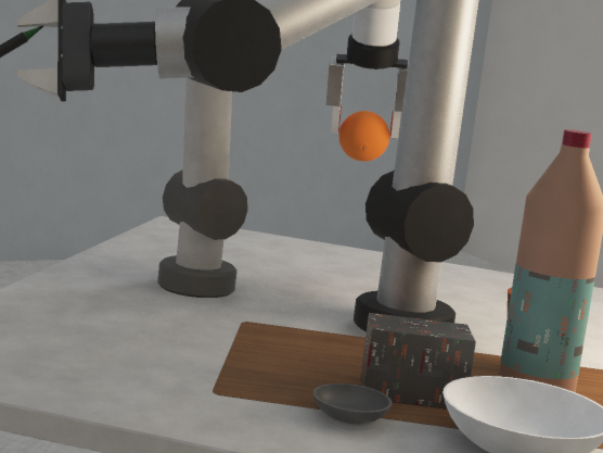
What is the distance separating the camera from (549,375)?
4.139ft

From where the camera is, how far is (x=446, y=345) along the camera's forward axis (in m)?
1.228

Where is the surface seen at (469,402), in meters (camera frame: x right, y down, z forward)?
(0.176, 0.185, 1.196)

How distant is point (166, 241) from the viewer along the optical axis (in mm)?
1887

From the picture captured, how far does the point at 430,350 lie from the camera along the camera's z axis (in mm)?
1229

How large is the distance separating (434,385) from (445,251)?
276 mm

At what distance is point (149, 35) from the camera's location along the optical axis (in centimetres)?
123.7

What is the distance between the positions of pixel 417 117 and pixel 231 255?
50.8cm

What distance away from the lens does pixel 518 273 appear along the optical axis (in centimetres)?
127.2

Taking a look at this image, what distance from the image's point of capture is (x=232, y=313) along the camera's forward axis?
151.2 centimetres

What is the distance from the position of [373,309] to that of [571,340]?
306 mm

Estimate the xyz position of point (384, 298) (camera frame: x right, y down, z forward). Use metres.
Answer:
(0.110, 0.095, 1.507)

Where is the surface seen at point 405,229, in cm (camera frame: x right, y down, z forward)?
(13.1, 0.4, 143.9)

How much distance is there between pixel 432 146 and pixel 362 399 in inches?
15.28

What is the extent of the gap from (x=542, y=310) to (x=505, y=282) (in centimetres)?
64.1

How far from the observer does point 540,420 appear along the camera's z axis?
1.200 m

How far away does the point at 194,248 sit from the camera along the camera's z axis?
5.168ft
